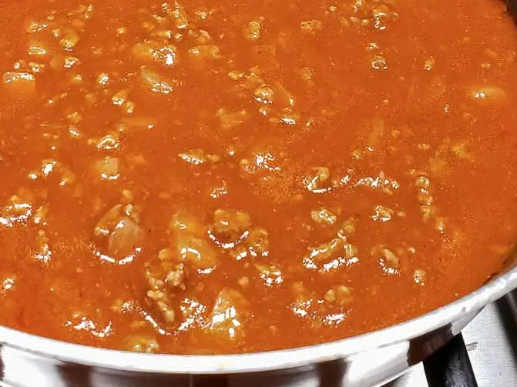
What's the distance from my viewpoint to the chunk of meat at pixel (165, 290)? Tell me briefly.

It's about 303 mm away.

